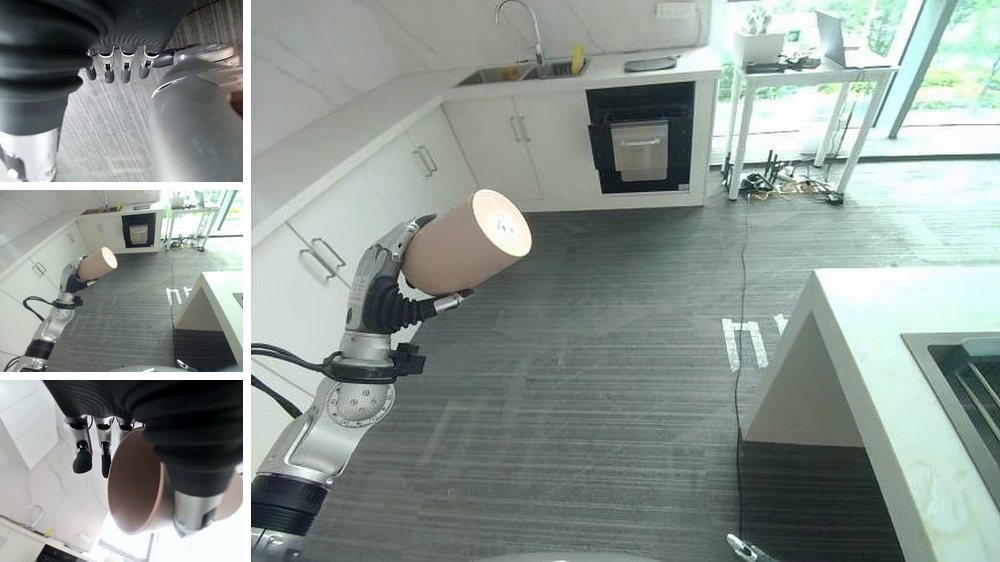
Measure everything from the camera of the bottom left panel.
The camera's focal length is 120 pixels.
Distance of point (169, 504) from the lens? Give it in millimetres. 74 mm.
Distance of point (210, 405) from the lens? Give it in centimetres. 4.2 cm.
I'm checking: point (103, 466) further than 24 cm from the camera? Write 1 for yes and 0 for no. 0
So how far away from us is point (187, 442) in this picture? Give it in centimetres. 4.9 cm.
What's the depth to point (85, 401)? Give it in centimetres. 6.9 cm.
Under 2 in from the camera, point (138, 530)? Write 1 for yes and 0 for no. 0
